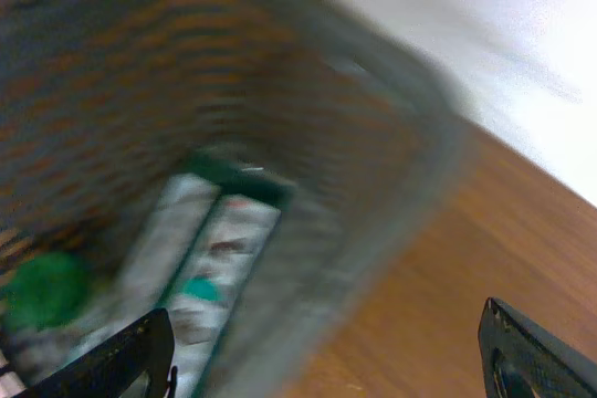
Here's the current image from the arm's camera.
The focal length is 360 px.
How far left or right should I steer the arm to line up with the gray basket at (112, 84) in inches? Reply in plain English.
7.2 in to the left to line up with the gray basket.
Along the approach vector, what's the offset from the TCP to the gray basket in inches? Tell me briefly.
Roughly 10.2 in ahead of the tips.
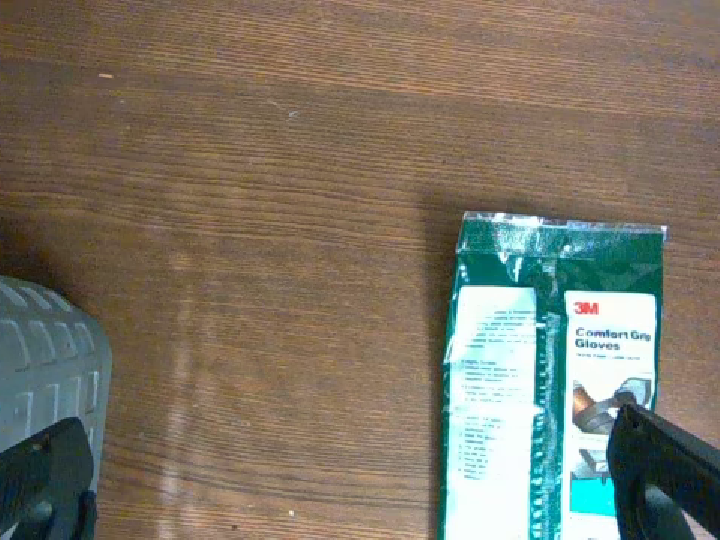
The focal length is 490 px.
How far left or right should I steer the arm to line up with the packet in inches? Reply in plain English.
5.2 in to the right to line up with the packet.
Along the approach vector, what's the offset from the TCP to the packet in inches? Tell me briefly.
Roughly 7.0 in ahead of the tips.
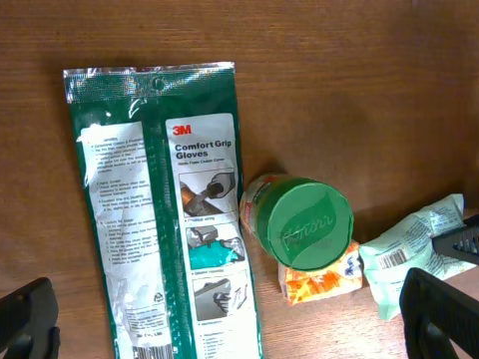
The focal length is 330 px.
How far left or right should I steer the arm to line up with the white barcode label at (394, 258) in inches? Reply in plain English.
6.5 in to the right to line up with the white barcode label at (394, 258).
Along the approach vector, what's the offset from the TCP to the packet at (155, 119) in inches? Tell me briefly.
Roughly 7.7 in ahead of the tips.
